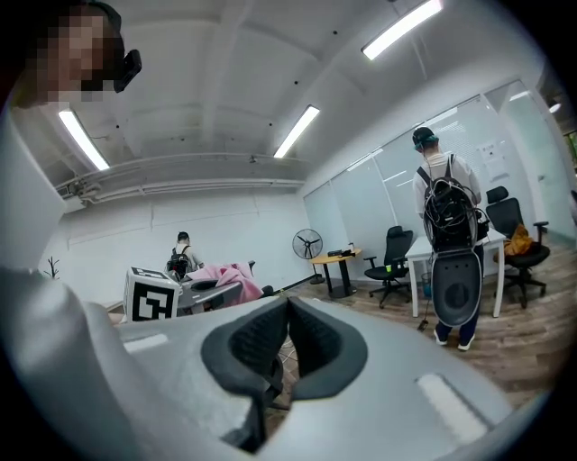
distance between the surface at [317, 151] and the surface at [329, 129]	0.65 meters
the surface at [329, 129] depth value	2.79 meters
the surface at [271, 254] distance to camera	3.53 meters
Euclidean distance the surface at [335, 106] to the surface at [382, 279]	3.46 meters
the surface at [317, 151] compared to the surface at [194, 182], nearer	the surface at [194, 182]
